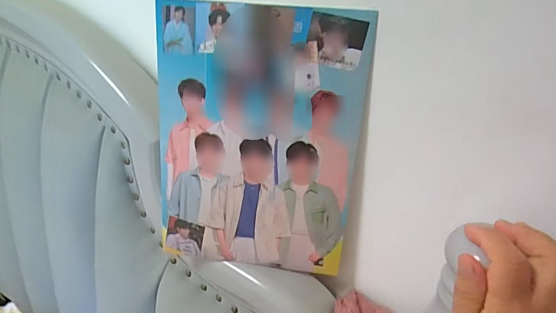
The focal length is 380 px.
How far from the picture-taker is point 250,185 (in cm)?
40.7

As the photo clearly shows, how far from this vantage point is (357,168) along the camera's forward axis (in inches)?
15.58

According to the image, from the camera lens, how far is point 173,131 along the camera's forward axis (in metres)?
0.40

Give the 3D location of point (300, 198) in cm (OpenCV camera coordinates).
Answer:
(2.4, 4.5, 40.4)

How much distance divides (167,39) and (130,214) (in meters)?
0.30

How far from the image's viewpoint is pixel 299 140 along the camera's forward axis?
0.38 m

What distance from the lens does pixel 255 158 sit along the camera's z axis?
1.298ft

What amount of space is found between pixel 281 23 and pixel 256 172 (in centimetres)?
15.0

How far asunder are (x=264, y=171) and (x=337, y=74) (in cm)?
12.3

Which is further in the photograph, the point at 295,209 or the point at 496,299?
the point at 295,209

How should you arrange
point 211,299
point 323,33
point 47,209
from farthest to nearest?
1. point 47,209
2. point 211,299
3. point 323,33

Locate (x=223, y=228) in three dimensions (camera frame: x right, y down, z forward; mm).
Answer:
(-62, 82, 426)

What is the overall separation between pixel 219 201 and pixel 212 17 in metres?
0.19

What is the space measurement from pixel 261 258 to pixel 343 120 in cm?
18.5

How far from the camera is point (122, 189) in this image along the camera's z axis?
56.0 centimetres

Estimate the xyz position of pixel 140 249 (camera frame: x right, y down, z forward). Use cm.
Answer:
(-20.7, 14.0, 56.2)

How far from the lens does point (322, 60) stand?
0.36 meters

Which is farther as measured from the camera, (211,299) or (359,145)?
(211,299)

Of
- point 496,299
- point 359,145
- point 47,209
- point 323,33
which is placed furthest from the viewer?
point 47,209

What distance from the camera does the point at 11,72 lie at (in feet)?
2.18

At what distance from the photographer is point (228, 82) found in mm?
379

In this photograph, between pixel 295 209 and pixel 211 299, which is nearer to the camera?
pixel 295 209

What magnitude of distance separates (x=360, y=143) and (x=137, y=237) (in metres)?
0.37
